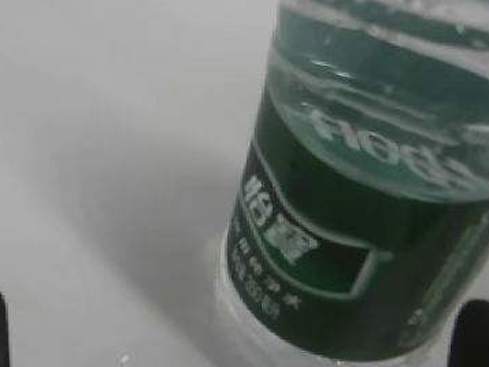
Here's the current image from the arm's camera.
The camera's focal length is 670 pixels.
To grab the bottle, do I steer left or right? right
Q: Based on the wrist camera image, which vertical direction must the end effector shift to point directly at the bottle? up
